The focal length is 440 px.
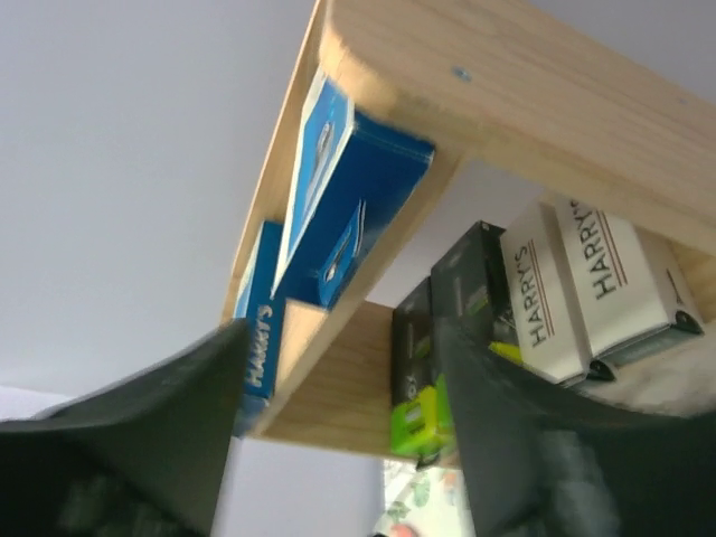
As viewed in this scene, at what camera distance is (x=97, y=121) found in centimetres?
49.6

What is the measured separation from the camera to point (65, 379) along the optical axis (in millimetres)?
899

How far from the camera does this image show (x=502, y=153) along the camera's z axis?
17.1cm

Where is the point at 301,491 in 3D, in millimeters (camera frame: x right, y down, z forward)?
(-138, 512, 1013)

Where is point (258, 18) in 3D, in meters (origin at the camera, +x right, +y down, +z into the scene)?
(-0.096, -0.238, 0.411)

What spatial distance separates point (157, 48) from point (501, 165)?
0.41 meters

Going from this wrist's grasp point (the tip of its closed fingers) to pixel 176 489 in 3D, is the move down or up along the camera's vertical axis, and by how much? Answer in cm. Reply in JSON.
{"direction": "down", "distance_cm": 2.3}

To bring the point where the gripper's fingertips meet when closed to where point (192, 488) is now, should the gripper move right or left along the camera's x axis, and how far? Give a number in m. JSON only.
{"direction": "left", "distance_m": 0.030}

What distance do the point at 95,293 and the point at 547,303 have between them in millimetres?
691

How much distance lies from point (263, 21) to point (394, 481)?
952mm

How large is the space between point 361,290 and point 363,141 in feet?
0.33

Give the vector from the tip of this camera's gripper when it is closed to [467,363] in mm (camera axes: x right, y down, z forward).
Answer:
(31, 2, -46)

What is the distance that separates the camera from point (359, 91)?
0.517 ft

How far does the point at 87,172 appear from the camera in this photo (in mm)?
549

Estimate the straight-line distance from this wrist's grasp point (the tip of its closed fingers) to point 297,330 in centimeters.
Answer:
18.8

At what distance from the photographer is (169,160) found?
1.760 feet

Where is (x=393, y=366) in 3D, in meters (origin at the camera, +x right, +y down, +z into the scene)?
(0.040, 0.117, 0.540)

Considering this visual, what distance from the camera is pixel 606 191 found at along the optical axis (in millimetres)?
186

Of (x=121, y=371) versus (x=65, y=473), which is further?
(x=121, y=371)

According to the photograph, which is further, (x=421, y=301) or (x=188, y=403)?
(x=421, y=301)

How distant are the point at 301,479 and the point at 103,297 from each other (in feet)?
2.02

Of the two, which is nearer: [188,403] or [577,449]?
[577,449]

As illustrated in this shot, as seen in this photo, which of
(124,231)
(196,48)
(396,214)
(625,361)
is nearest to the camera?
(396,214)

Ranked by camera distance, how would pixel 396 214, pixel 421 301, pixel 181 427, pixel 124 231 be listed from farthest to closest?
1. pixel 124 231
2. pixel 421 301
3. pixel 396 214
4. pixel 181 427

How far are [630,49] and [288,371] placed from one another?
0.46m

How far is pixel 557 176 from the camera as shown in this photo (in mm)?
180

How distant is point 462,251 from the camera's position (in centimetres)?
45.6
